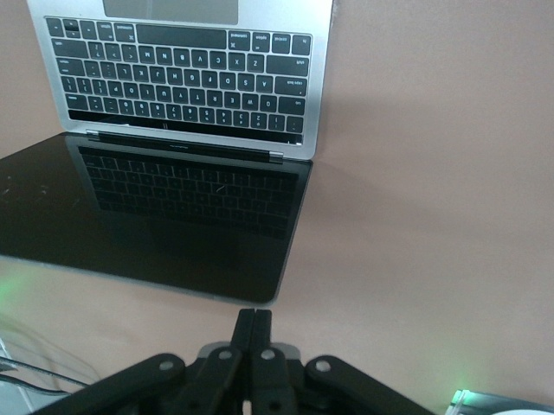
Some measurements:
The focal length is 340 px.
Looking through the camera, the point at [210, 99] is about 346 millimeters away.
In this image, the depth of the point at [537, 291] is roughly 390 millimeters.
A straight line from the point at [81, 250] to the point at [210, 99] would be 202 millimeters long.
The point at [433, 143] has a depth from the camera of 333 millimeters.
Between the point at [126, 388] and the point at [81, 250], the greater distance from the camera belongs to the point at [81, 250].
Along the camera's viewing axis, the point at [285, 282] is 450 millimeters out.
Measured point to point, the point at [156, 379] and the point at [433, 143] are 323 millimeters apart.
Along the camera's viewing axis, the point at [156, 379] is 102 millimeters out.
